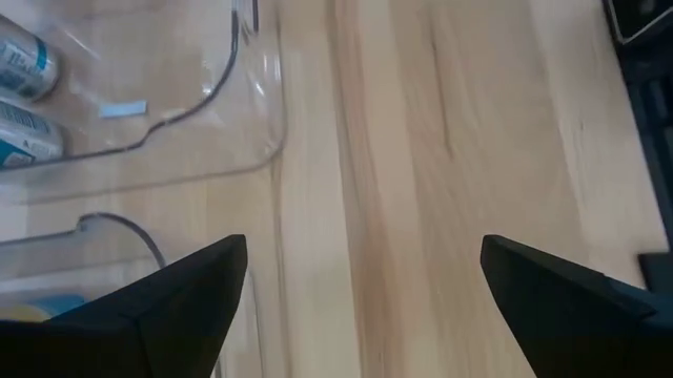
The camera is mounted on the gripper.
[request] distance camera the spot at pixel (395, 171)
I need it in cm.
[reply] 22.1
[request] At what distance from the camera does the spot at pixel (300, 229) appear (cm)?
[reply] 22.2
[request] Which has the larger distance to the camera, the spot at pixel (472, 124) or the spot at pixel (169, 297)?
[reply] spot at pixel (472, 124)
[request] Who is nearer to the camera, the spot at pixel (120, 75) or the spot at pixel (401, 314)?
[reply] spot at pixel (401, 314)
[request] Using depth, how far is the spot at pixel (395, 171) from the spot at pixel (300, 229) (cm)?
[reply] 7.3
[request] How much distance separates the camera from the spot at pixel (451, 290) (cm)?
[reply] 20.4
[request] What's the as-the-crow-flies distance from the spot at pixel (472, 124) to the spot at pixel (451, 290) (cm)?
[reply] 10.6
